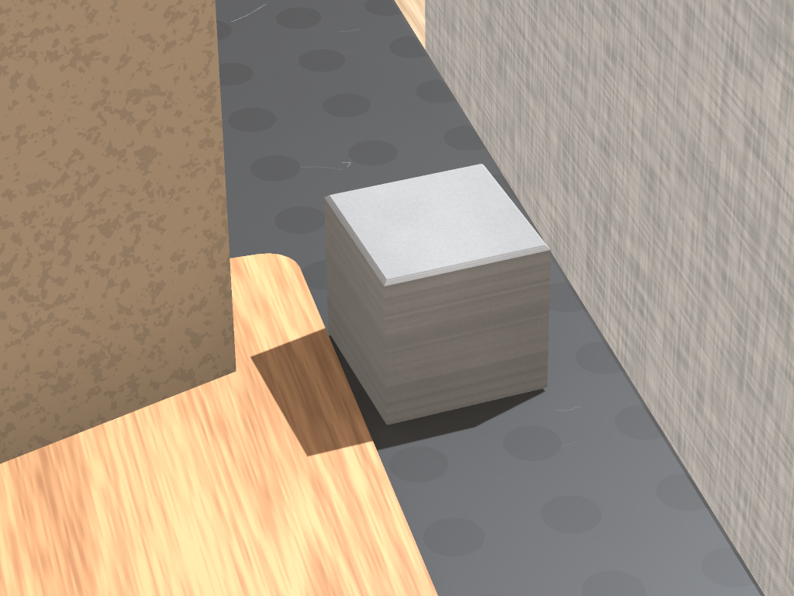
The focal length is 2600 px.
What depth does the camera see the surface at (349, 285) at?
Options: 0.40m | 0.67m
0.67m
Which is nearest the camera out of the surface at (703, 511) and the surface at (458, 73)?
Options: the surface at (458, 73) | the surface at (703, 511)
the surface at (703, 511)
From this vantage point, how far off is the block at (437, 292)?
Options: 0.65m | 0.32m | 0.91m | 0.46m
0.65m
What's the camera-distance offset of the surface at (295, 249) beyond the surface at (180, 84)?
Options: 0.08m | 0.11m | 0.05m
0.11m
